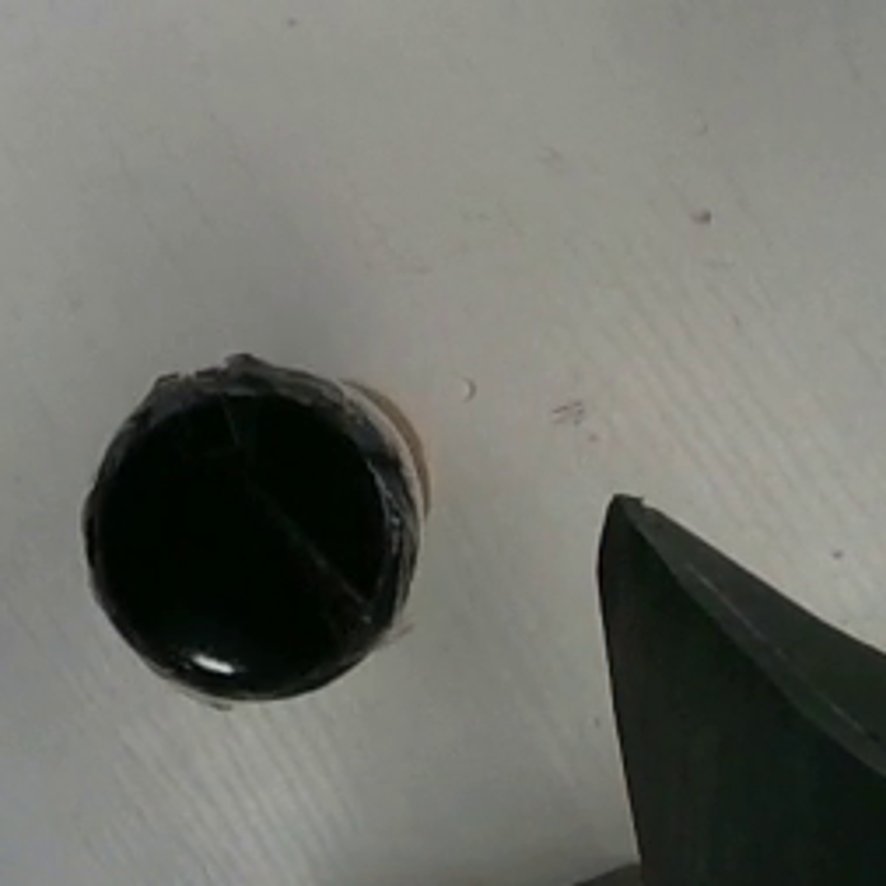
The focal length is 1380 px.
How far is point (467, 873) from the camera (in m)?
0.267
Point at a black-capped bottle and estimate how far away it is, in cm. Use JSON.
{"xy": [250, 548], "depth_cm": 16.4}
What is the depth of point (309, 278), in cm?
26.9
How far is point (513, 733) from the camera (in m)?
0.266
